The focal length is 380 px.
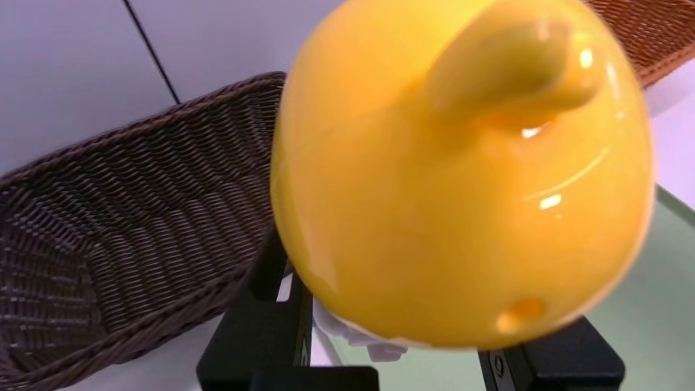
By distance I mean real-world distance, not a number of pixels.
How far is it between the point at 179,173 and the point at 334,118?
36.4 centimetres

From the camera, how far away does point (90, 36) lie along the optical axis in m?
0.287

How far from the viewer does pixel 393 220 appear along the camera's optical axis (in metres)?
0.064

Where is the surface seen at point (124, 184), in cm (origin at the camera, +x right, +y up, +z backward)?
(-21.8, 1.0, -36.6)

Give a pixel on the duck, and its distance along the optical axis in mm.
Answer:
(457, 173), 61 mm

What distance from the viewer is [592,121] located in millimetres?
63

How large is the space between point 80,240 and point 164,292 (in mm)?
103

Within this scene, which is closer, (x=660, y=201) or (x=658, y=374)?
(x=658, y=374)

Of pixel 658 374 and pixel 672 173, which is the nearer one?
pixel 658 374

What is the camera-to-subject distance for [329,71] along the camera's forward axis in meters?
0.069

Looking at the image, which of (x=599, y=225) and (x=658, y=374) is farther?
(x=658, y=374)

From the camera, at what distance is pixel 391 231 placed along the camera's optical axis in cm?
6.5

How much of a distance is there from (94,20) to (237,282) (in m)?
0.224

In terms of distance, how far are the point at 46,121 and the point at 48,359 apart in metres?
0.189

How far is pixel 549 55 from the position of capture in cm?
4.8

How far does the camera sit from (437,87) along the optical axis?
58 millimetres

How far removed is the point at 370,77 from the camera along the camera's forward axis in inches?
2.56

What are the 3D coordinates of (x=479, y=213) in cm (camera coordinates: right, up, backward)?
(2.2, -0.3, -6.2)
